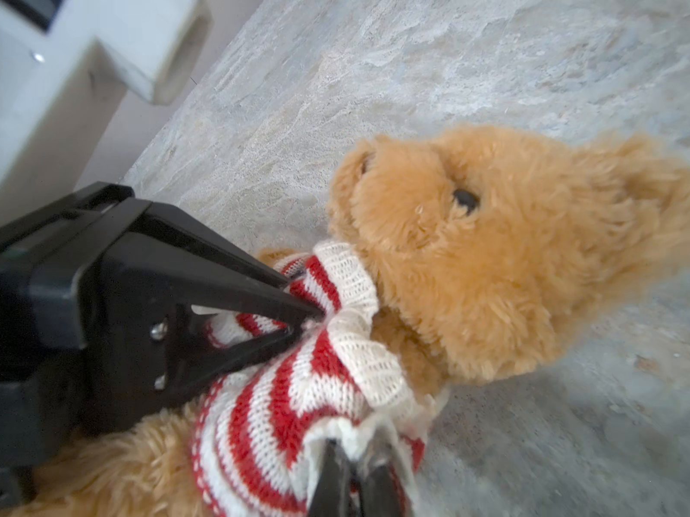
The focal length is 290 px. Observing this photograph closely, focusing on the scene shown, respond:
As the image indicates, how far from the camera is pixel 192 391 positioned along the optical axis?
10.9cm

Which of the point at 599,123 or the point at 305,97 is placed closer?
the point at 599,123

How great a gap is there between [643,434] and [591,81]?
201mm

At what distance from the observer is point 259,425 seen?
0.305 ft

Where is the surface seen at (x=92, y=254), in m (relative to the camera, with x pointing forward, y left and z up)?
(0.078, 0.067, 0.001)

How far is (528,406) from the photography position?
14.1cm

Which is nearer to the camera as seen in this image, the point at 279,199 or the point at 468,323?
the point at 468,323

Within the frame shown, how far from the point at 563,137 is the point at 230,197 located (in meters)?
0.290

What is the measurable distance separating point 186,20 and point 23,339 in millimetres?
82

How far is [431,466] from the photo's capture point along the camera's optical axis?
14.6 centimetres

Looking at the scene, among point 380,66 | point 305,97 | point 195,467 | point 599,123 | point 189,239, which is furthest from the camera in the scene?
point 305,97

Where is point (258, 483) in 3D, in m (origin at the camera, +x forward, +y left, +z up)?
(0.088, 0.027, -0.067)

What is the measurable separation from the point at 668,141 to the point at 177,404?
275 millimetres

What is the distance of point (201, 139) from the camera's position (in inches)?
15.33

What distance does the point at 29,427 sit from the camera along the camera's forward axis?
71 mm

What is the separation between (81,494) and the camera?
3.56 inches

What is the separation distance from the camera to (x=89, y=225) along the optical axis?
0.092m

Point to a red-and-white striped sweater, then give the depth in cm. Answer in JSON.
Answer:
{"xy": [285, 402], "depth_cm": 9.3}
